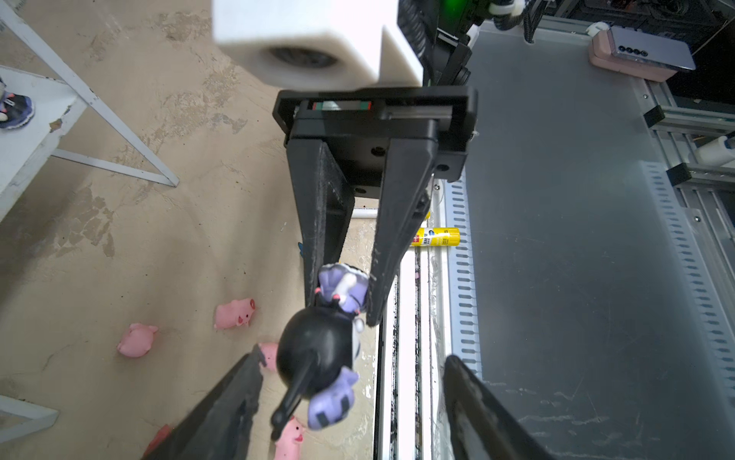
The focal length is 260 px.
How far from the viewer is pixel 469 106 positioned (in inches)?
4.36

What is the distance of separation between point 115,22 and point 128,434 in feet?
2.142

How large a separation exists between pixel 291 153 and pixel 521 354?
0.386 m

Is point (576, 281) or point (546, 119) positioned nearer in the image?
point (576, 281)

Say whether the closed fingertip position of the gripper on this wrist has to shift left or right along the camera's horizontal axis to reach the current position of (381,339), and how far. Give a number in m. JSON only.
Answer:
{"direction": "right", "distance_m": 0.039}

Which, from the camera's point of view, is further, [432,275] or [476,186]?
[476,186]

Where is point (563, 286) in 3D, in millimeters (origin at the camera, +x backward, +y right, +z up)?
(-378, 310, -88)

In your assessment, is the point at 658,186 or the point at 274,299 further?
the point at 658,186

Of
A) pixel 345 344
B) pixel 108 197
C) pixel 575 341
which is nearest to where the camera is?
pixel 345 344

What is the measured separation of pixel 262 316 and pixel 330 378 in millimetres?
277

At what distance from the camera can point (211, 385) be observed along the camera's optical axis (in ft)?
1.004

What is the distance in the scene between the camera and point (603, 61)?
0.538m

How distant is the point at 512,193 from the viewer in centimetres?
42.7

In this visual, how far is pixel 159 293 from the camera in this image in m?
0.336

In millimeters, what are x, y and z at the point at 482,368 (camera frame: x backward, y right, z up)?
(-333, 168, -177)

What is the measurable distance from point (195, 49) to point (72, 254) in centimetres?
38.1

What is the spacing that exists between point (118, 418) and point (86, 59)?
0.553 meters

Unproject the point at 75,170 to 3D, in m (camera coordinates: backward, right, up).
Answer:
(-0.386, -0.415, 0.072)

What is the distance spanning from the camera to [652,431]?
32.1 cm

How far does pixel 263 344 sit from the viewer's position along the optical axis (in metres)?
0.318

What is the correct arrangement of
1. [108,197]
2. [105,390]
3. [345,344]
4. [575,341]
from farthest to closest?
[108,197]
[575,341]
[105,390]
[345,344]

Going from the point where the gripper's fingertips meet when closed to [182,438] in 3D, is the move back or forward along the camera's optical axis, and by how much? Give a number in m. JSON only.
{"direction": "back", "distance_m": 0.034}

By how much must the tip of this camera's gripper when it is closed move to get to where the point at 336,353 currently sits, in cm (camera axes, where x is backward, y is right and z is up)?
(0.1, -0.5, 0.7)

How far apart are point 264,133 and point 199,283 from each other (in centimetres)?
23.9

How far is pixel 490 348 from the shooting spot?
34.2cm

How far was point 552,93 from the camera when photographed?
20.17 inches

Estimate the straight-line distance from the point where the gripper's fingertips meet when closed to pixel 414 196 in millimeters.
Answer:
69
